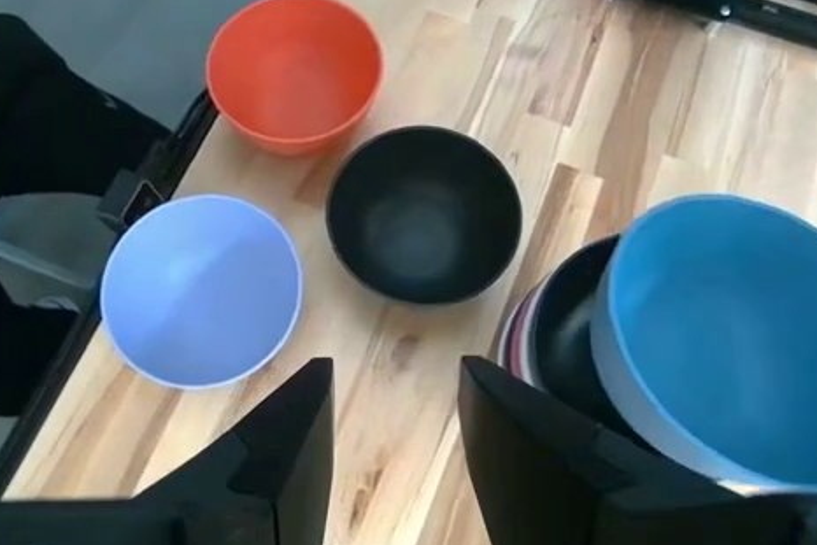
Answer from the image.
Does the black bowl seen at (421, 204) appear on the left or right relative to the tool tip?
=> right
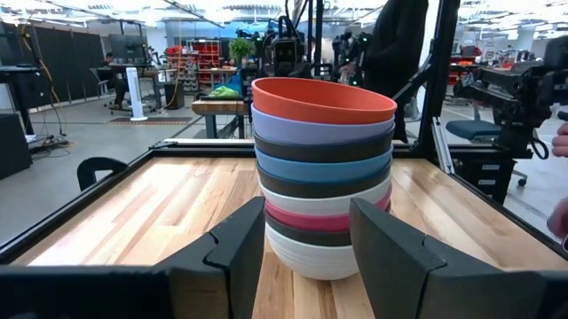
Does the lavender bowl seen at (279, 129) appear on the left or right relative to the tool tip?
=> left
